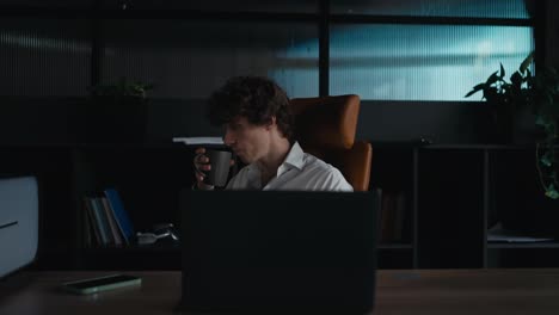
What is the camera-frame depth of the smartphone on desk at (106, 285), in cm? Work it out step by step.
Opposite edges: (64, 290), (141, 278)
True size parallel to the image plane ≈ 15.1 cm
Size in pixels = √((141 − 64)² + (290 − 278)²) = 78 px
Focal length ≈ 560 px
Depth = focal length × true size / size in pixels = 560 × 15.1 / 78 = 108.4 cm
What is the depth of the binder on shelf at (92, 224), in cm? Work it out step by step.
Opposite edges: (85, 197), (96, 246)
True size parallel to the image plane ≈ 21.8 cm
Size in pixels = √((96 − 85)² + (246 − 197)²) = 50 px
Depth = focal length × true size / size in pixels = 560 × 21.8 / 50 = 244.2 cm
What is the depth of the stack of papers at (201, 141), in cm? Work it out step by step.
Opposite edges: (172, 141), (223, 141)
True size parallel to the image plane ≈ 22.4 cm
Size in pixels = 223 − 172 = 51 px
Depth = focal length × true size / size in pixels = 560 × 22.4 / 51 = 246.0 cm
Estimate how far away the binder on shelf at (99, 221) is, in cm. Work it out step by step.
Opposite edges: (93, 197), (104, 245)
True size parallel to the image plane ≈ 21.5 cm
Size in pixels = √((104 − 93)² + (245 − 197)²) = 49 px
Depth = focal length × true size / size in pixels = 560 × 21.5 / 49 = 245.7 cm
